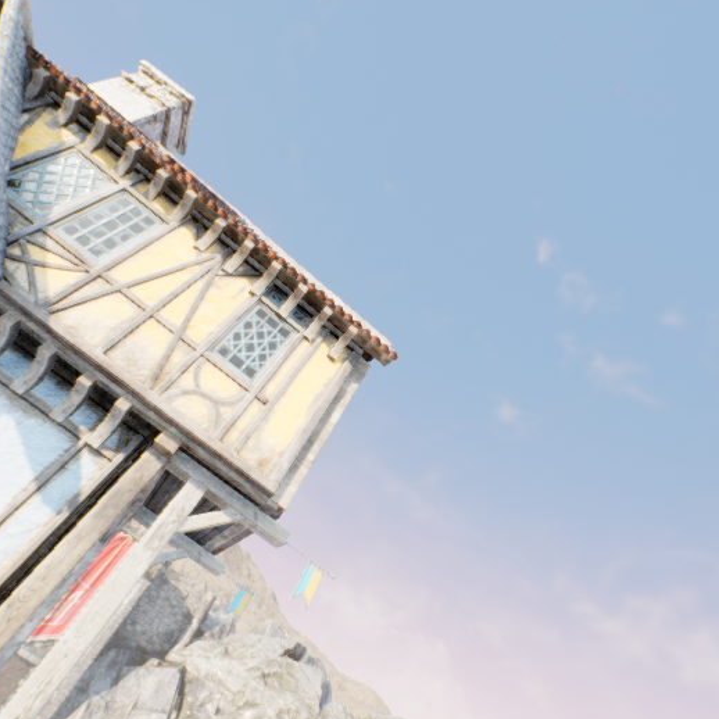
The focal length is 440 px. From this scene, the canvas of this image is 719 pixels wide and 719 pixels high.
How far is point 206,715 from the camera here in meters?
31.8

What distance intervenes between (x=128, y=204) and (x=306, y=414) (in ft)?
12.9

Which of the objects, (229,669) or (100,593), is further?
(229,669)

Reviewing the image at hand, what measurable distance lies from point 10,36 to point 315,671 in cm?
4763

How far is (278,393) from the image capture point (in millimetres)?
6093

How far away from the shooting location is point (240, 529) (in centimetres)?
622

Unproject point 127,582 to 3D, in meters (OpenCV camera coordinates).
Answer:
(-2.45, 2.34, 4.39)

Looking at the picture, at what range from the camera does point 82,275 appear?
5.46m

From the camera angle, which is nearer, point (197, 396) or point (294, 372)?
point (197, 396)

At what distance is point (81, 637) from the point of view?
3.96 meters

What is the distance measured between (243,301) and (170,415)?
87.2 inches

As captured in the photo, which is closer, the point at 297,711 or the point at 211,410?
the point at 211,410

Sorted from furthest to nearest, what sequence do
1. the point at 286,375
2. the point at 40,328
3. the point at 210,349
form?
the point at 286,375 → the point at 210,349 → the point at 40,328

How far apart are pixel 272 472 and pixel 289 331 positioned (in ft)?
7.57

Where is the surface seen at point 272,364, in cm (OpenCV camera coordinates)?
(-128, 9, 635)

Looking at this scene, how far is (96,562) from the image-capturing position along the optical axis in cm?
3195

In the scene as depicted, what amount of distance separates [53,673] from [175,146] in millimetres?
11734

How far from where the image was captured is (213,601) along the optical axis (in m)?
38.8

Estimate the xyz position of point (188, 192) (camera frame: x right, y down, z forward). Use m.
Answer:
(-2.54, -2.43, 6.60)

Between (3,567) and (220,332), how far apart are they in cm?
349

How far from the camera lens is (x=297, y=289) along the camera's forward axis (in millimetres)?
6887

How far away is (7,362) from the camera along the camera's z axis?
5.02 m

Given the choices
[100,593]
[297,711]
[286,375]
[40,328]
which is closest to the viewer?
[100,593]
